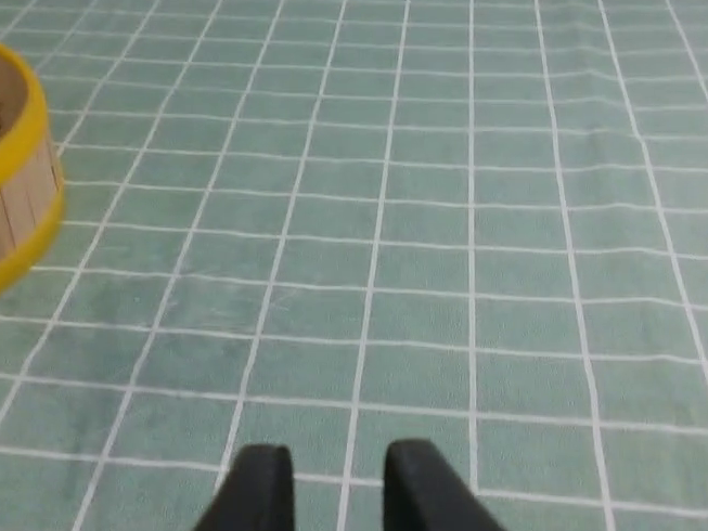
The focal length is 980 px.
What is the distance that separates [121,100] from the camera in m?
0.620

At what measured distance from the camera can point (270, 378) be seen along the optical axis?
41.9cm

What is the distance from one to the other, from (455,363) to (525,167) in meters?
0.170

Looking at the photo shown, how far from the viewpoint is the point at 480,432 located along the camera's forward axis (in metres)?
0.396

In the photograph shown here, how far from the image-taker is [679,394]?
41.4 centimetres

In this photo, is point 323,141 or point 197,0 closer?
point 323,141

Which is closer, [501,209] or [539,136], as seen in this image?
[501,209]

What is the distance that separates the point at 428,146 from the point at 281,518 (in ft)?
1.599

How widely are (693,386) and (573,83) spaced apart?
27.3cm

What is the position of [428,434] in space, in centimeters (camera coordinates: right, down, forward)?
(3.0, 6.7, 39.5)

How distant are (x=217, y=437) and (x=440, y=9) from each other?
447 mm

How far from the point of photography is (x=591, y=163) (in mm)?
560

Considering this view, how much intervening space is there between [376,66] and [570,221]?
0.205 metres

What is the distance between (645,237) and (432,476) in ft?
1.388

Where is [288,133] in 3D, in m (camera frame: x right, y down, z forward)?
(-0.039, -0.079, 0.587)

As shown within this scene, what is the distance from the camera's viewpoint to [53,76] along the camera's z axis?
64.5 cm

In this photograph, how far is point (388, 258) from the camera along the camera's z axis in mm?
488

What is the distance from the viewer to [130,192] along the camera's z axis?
53.6 cm

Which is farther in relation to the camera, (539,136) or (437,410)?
(539,136)

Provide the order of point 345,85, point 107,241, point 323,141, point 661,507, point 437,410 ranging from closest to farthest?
point 661,507 < point 437,410 < point 107,241 < point 323,141 < point 345,85

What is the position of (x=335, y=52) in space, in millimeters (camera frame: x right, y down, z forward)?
(-13, -147, 677)

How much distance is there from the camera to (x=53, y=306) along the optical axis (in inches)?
18.01

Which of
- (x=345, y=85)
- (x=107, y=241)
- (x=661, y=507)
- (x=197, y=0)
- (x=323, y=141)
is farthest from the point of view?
(x=197, y=0)
